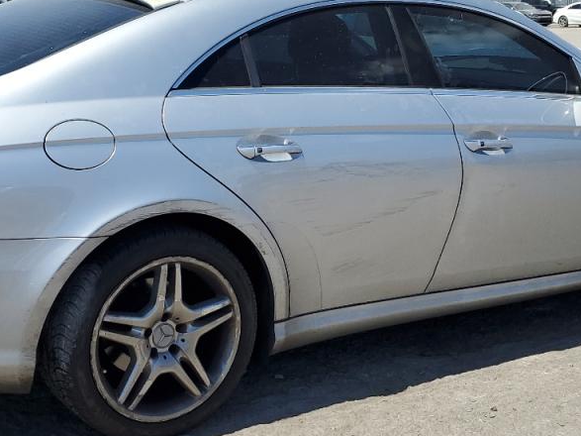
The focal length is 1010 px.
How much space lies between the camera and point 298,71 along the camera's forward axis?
11.7ft

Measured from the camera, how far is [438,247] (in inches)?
150

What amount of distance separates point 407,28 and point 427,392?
1.38 m

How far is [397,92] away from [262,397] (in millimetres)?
1224

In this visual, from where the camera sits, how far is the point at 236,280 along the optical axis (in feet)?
10.8

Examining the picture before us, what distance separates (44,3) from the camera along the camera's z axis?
382 centimetres

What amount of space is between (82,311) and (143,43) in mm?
899

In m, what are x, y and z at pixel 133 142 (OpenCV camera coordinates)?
(-0.48, -0.23, 3.08)

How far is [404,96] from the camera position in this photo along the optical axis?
376 cm

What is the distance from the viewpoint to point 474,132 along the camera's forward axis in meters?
3.88

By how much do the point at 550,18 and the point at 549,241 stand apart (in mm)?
51992

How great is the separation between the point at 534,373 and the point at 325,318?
3.10 ft

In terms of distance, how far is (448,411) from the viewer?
3586 mm

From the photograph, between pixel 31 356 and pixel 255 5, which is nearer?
pixel 31 356

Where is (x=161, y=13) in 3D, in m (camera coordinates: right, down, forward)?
(-0.44, -0.69, 3.39)

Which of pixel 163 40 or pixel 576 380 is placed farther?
pixel 576 380

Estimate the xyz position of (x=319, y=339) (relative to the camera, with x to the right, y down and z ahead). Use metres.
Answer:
(0.10, 0.44, 3.64)

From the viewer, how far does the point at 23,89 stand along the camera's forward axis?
9.93 ft

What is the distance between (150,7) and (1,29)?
0.59 metres

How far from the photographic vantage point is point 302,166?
3393 millimetres
